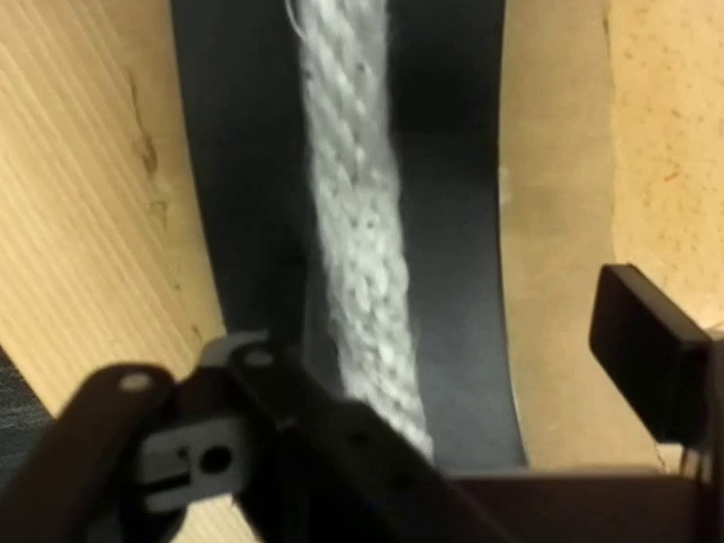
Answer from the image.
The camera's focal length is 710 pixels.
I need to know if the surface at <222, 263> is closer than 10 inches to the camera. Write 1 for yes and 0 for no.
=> 1
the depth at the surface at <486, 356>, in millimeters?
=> approximately 183 millimeters
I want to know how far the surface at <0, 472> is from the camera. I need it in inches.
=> approximately 42.8 inches
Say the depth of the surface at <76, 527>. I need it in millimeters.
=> approximately 82 millimeters
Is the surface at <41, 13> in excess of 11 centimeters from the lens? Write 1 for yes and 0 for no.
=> 1
